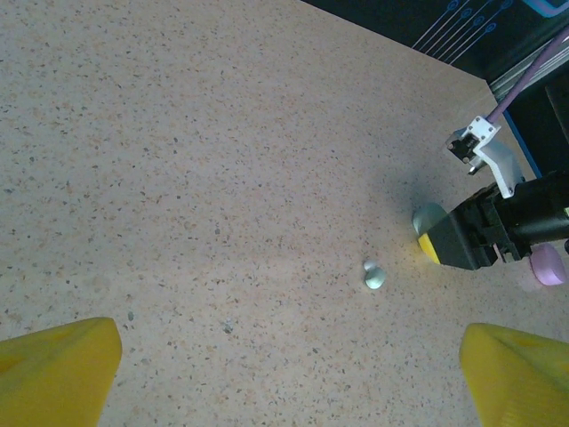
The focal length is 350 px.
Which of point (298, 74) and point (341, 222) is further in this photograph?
point (298, 74)

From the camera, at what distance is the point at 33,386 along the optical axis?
0.205ft

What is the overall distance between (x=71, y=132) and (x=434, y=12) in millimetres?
563

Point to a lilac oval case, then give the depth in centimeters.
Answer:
(548,265), 47.0 centimeters

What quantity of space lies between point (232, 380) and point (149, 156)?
0.173m

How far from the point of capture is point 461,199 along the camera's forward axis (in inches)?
18.51

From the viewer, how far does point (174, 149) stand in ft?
0.913

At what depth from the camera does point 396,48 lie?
1.884ft

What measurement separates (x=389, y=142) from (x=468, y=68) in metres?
0.392

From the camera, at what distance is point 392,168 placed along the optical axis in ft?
1.377

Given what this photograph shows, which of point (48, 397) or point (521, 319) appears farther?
point (521, 319)

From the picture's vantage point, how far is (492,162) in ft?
1.001

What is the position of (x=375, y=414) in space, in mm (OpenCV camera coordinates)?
(71, 157, 269)

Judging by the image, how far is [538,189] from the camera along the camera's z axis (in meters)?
0.290

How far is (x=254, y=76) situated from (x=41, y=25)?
185mm

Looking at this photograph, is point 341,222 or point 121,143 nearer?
point 121,143

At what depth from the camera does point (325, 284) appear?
29.7 centimetres

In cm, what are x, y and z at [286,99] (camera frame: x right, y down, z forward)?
(0.3, -12.3, 37.5)

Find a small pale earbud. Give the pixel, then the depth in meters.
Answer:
(373, 276), 0.314 meters
